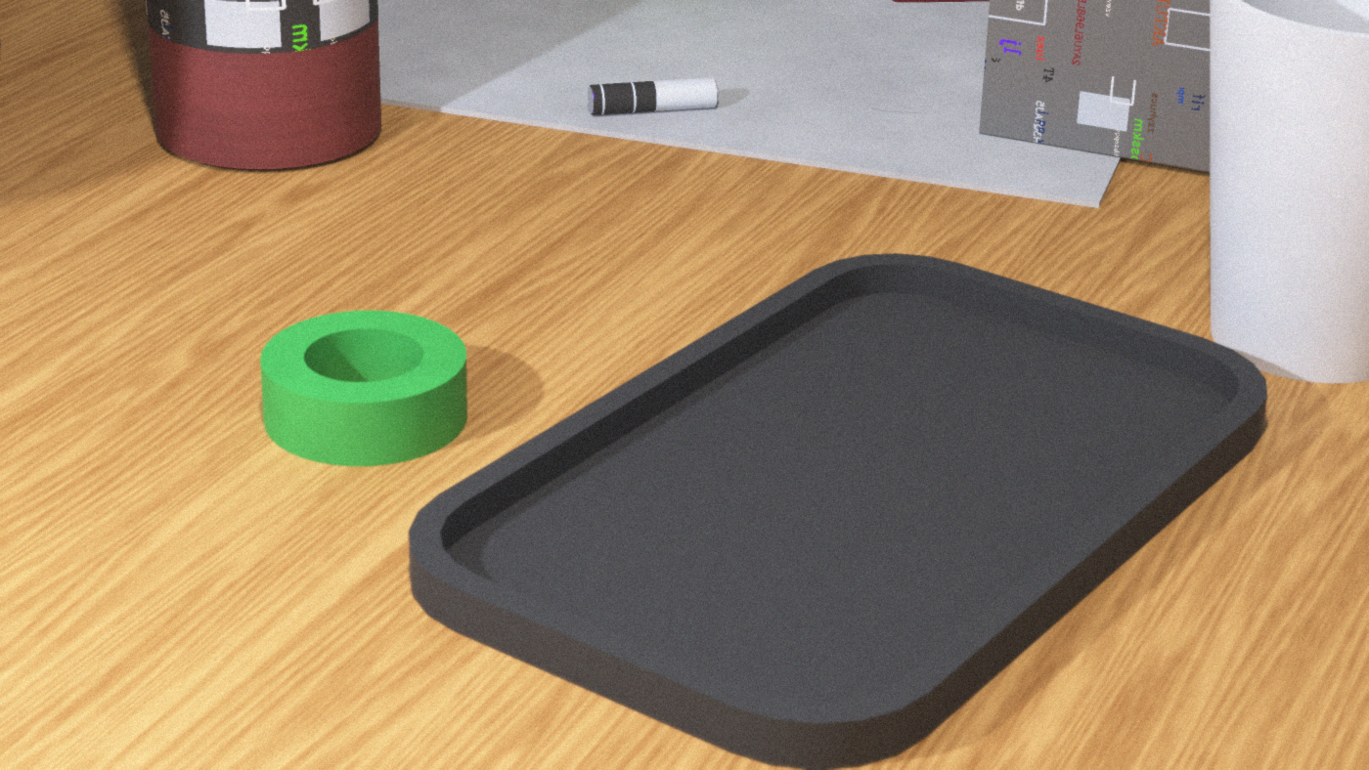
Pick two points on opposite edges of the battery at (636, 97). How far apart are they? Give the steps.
True size: about 4.6 cm
Edges: (588, 100), (717, 92)
Size in pixels = sqrt((717 - 588)^2 + (100 - 92)^2) = 129 px
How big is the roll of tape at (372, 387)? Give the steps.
True size: about 5.4 cm
Edges: (262, 392), (466, 384)
Size in pixels = sqrt((466 - 262)^2 + (392 - 384)^2) = 204 px
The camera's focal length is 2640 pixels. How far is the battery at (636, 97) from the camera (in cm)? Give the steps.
Depth = focal length * true size / size in pixels = 2640 * 4.6 / 129 = 94.1 cm
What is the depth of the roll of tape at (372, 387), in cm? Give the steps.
Depth = focal length * true size / size in pixels = 2640 * 5.4 / 204 = 69.9 cm
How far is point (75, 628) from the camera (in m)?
0.622
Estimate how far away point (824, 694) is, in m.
0.600
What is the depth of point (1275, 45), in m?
0.704
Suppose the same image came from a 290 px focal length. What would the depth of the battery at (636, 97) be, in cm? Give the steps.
Depth = focal length * true size / size in pixels = 290 * 4.6 / 129 = 10.3 cm
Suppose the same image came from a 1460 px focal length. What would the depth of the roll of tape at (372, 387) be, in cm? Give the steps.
Depth = focal length * true size / size in pixels = 1460 * 5.4 / 204 = 38.6 cm
